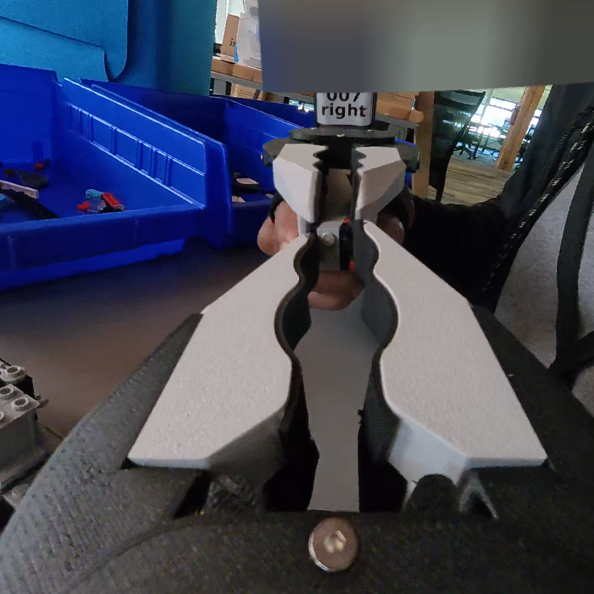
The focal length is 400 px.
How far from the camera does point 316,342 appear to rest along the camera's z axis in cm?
30.0

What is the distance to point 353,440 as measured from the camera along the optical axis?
22.8 cm

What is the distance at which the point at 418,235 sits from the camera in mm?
330

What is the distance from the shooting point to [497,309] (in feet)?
0.953

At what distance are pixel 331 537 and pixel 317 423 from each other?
0.604 ft

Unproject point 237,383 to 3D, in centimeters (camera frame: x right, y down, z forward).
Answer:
(-1.1, 1.6, 7.9)

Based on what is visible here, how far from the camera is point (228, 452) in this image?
68 millimetres

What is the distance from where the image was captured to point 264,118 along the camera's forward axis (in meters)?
0.569

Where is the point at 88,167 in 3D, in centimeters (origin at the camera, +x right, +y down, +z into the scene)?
(-22.4, -14.4, 45.2)

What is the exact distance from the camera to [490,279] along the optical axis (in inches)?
12.35

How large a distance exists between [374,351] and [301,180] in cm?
17.2

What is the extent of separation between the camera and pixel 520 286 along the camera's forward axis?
0.261 meters

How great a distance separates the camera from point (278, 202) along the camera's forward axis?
0.250m

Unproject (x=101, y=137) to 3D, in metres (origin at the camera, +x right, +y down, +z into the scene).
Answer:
(-0.199, -0.167, 0.426)
